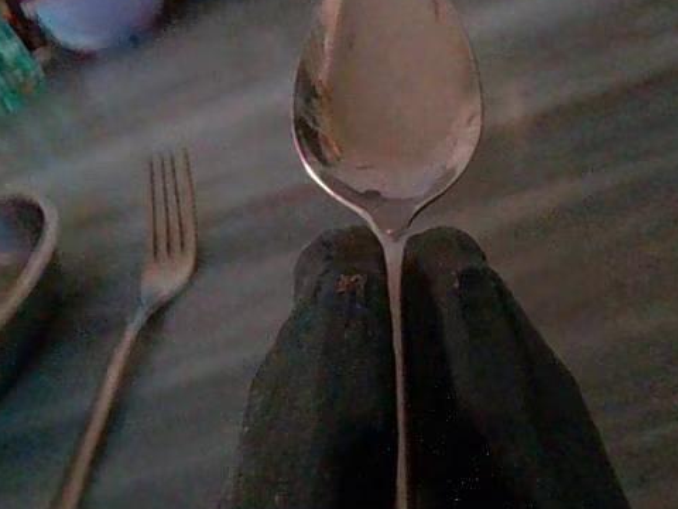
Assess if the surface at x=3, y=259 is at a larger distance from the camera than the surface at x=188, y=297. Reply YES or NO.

YES

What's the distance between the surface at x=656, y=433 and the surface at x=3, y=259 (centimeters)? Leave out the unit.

23.6

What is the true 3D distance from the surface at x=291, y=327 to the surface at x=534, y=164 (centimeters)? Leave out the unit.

13.9

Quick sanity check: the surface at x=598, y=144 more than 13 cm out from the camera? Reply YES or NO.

YES

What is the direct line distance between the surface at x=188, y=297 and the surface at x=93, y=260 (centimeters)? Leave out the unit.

6.4

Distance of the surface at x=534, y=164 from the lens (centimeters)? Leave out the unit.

18.8

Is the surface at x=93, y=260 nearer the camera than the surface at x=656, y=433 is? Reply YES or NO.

NO

